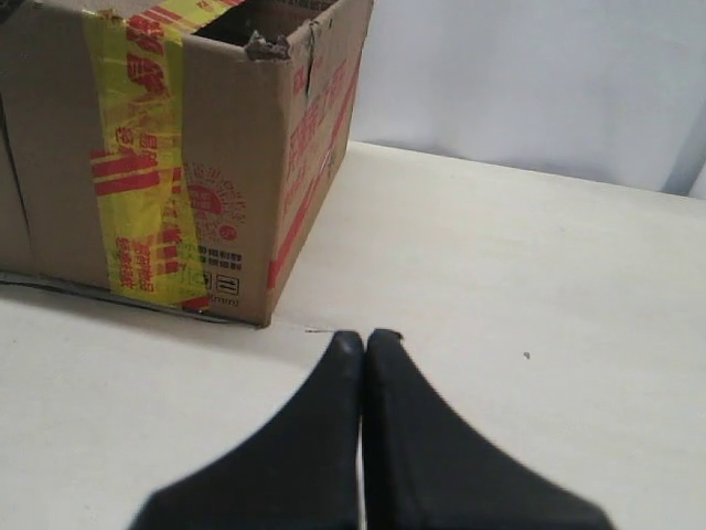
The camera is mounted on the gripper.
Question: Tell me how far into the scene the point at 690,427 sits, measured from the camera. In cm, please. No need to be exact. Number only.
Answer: 37

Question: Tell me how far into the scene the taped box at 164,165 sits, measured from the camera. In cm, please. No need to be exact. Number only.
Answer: 33

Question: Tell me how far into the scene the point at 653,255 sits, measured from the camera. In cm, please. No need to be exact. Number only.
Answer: 55

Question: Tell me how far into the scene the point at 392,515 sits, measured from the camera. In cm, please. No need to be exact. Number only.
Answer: 6

